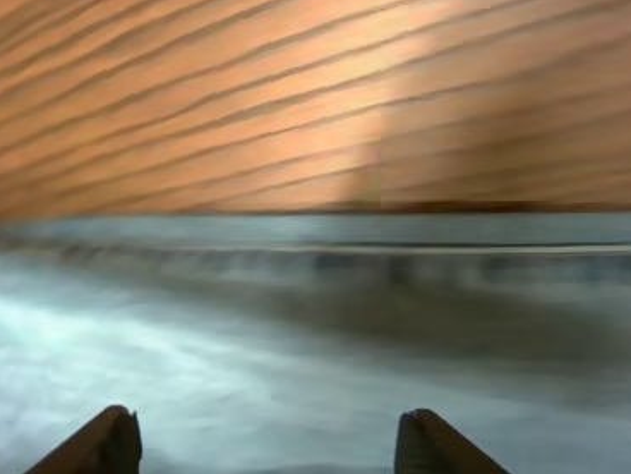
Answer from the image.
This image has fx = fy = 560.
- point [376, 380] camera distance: 20.4 cm
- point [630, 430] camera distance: 18.8 cm
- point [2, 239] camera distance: 22.4 cm
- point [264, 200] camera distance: 19.3 cm
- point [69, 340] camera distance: 23.1 cm
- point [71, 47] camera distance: 19.2 cm
